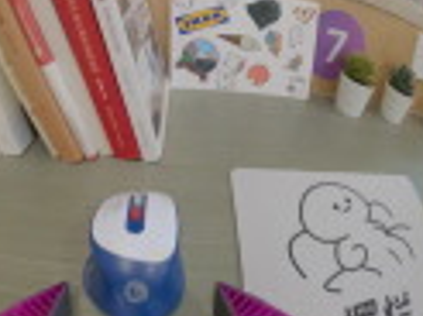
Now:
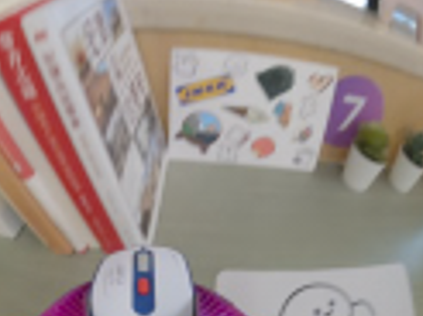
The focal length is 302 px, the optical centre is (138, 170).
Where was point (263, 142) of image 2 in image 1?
[257, 69]
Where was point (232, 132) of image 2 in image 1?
[228, 59]
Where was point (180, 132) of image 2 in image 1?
[180, 60]
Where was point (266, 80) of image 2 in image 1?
[256, 11]
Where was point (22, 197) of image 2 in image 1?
[38, 88]
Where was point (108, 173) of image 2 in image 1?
[126, 50]
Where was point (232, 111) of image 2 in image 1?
[227, 39]
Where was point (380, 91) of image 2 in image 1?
[359, 26]
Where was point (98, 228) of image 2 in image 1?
[111, 121]
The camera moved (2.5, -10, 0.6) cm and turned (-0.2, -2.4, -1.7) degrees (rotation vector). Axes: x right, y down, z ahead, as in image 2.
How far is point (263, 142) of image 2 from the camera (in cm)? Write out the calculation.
Match in image 1: (257, 69)
Lens distortion: too large to triangulate
Depth ~ 36.7 cm
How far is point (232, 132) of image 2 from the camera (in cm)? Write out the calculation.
Match in image 1: (228, 59)
Lens distortion: too large to triangulate
Depth ~ 36.7 cm
